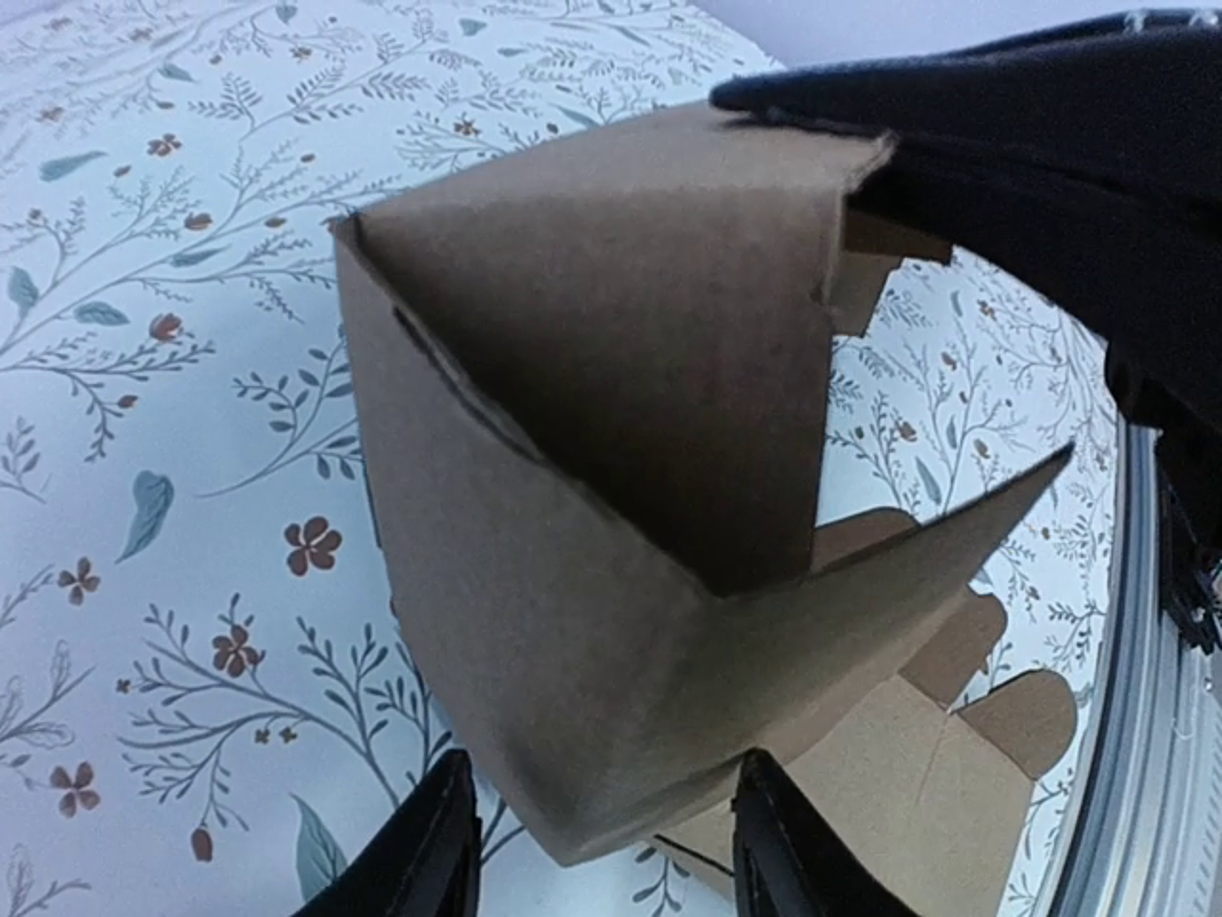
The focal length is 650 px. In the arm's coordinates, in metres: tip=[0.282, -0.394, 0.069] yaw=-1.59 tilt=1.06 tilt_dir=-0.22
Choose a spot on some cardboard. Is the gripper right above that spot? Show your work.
Cardboard: pixel (919, 784)
Spot straight below the gripper: (514, 801)
Offset right in the picture ≈ 0.132 m
Offset up in the picture ≈ 0.001 m
Picture right, in the arm's axes = (cos(yaw), sin(yaw)) = (cos(-1.59), sin(-1.59)) = (-0.019, -1.000)
Picture up, in the arm's axes = (-sin(yaw), cos(yaw)) = (1.000, -0.019)
Move = offset right × picture right + offset up × picture up = 0.132 × (-0.019, -1.000) + 0.001 × (1.000, -0.019) = (-0.002, -0.132) m
New position = tip + move = (0.282, -0.394) + (-0.002, -0.132) = (0.280, -0.526) m
Distance to move = √((-0.002)² + (-0.132)²) = 0.132 m
Lined up (within 0.02 m)? 0.132 ≥ 0.02, so no
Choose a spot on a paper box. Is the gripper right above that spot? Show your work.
Paper box: pixel (592, 319)
Spot straight below the gripper: (514, 801)
Offset right in the picture ≈ -0.024 m (measured parallel to the ground, though from here the point appears right of the landing spot)
Offset up in the picture ≈ 0.035 m
Picture right, in the arm's axes = (cos(yaw), sin(yaw)) = (cos(-1.59), sin(-1.59)) = (-0.019, -1.000)
Picture up, in the arm's axes = (-sin(yaw), cos(yaw)) = (1.000, -0.019)
Move = offset right × picture right + offset up × picture up = -0.024 × (-0.019, -1.000) + 0.035 × (1.000, -0.019) = (0.035, 0.023) m
New position = tip + move = (0.282, -0.394) + (0.035, 0.023) = (0.317, -0.371) m
Distance to move = √(0.035² + 0.023²) = 0.042 m
Lined up (within 0.02 m)? 0.042 ≥ 0.02, so no
